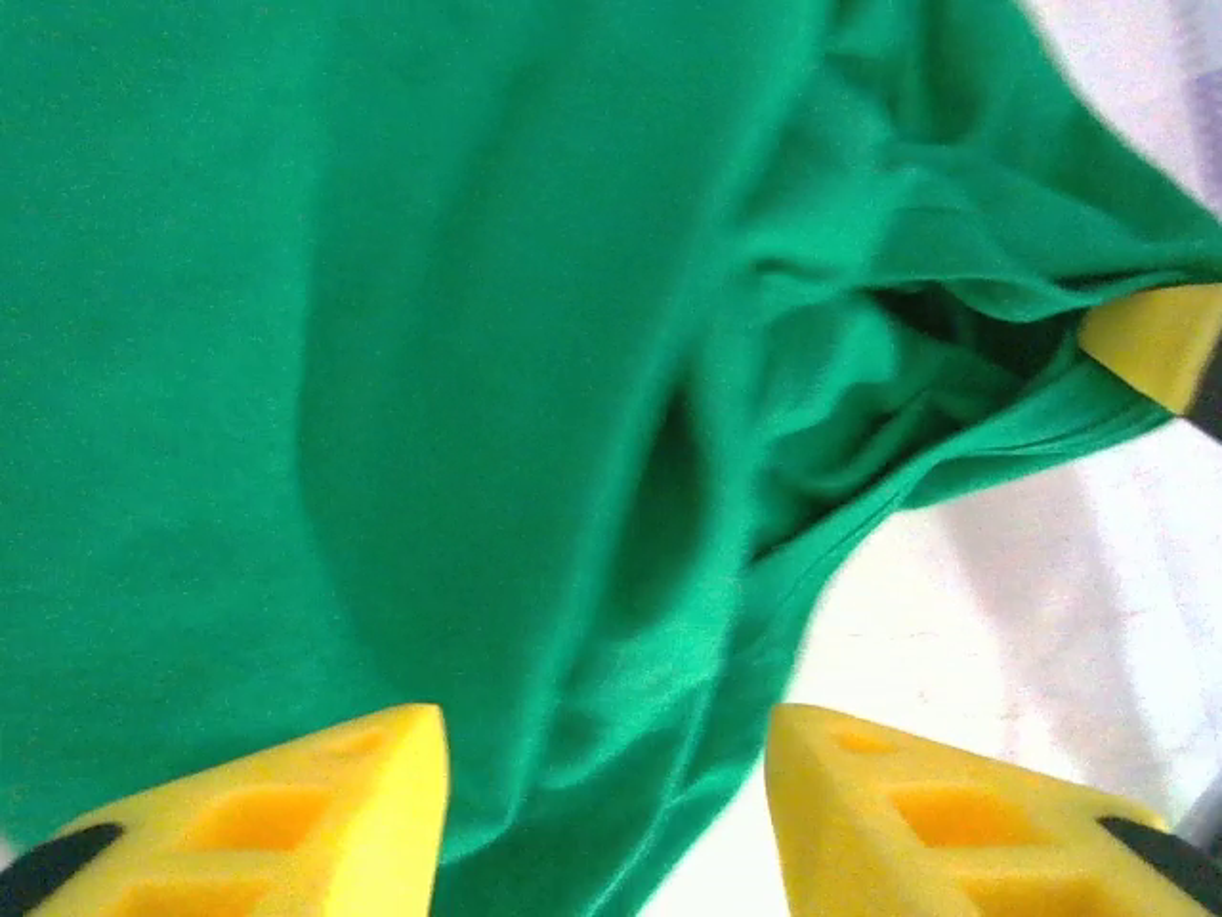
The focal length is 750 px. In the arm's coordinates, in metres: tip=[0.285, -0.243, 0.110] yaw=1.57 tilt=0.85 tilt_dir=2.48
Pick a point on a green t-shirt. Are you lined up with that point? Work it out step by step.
Green t-shirt: pixel (478, 358)
Where the gripper would land, going straight down: (401, 689)
Gap right in the picture ≈ 0.010 m
Gap up in the picture ≈ 0.068 m
Picture right, in the arm's axes = (cos(yaw), sin(yaw)) = (cos(1.57), sin(1.57)) = (0.001, 1.000)
Picture up, in the arm's axes = (-sin(yaw), cos(yaw)) = (-1.000, 0.001)
Move = gap right × picture right + gap up × picture up = 0.010 × (0.001, 1.000) + 0.068 × (-1.000, 0.001) = (-0.068, 0.010) m
Target = tip + move = (0.285, -0.243) + (-0.068, 0.010) = (0.217, -0.233) m
Distance to move = √((-0.068)² + 0.010²) = 0.069 m
Lined up (within 0.02 m)? 0.069 ≥ 0.02, so no
